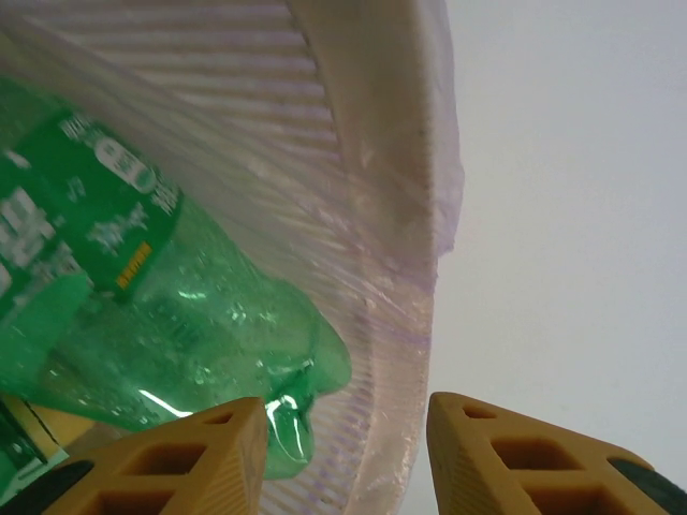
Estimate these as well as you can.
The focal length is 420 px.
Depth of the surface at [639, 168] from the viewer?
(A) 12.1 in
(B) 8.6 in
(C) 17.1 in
A

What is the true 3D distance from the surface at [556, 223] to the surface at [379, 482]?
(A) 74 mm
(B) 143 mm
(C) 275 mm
C

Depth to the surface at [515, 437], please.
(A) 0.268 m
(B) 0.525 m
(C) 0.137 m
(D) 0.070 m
D

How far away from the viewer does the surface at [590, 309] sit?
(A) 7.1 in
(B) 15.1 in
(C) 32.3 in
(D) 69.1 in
B

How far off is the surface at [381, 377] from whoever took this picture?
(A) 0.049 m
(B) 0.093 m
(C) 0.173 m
C

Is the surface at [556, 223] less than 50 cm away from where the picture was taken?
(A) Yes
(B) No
A

